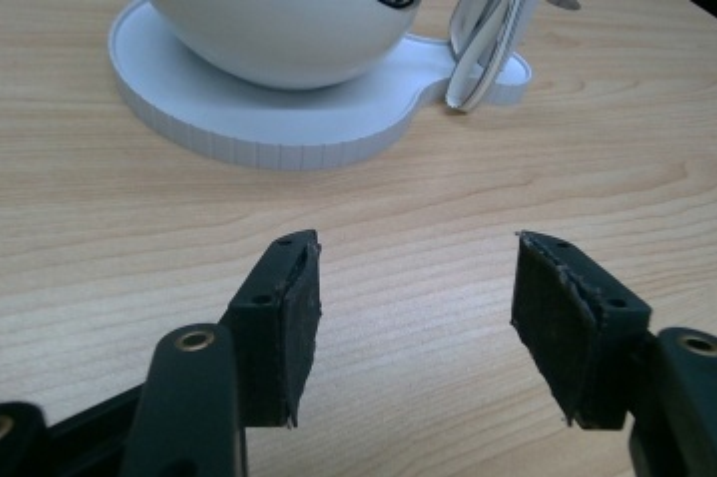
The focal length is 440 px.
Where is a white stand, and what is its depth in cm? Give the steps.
Pixel: (250, 124)
Endpoints: (117, 73), (414, 111)
Apparent span = √((414 - 117)² + (111 - 73)²) = 299 px
Real span ≈ 14.9 cm
Distance from the camera = focal length × real span / apparent span = 440 × 14.9 / 299 = 21.9 cm
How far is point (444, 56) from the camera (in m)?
0.288
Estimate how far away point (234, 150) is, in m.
0.199
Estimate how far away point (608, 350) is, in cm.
7.1
